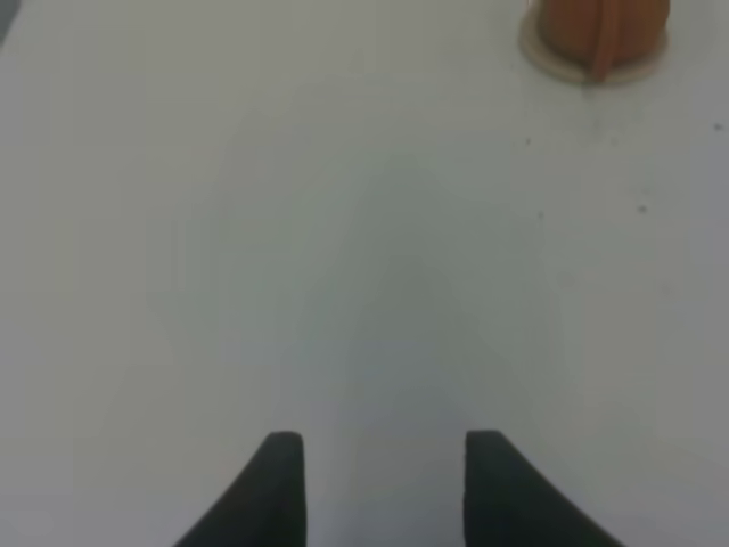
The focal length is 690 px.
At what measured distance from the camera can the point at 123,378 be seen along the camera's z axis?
39.0 centimetres

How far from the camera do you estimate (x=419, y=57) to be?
493 millimetres

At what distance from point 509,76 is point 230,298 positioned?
238 mm

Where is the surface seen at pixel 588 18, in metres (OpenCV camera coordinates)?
(0.151, -0.170, 0.470)

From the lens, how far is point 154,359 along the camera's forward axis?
15.52 inches

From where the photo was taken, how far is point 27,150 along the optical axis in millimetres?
496

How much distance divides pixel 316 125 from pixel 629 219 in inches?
8.28

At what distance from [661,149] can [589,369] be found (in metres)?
0.154

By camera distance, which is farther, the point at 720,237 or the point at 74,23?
the point at 74,23

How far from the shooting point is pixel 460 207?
1.389 feet

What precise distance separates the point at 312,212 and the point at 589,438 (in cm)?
20.8

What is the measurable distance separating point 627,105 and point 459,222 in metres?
0.136

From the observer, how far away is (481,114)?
45.7 centimetres

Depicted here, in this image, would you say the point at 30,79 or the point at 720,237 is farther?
the point at 30,79

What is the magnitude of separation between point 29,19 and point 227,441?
42.0cm

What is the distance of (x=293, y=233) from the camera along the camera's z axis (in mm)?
430

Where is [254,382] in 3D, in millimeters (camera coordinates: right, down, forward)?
(-59, 60, 379)

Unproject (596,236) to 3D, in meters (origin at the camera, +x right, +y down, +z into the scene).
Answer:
(0.134, -0.020, 0.401)

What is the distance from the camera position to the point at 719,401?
344 mm

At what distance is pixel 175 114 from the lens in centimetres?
49.8

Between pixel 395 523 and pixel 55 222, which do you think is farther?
pixel 55 222
